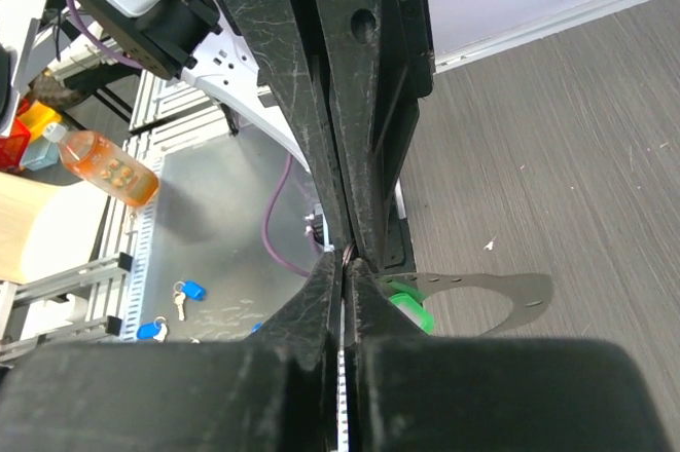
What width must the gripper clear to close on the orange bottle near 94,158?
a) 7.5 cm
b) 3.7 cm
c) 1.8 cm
a
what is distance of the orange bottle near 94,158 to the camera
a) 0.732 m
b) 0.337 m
a
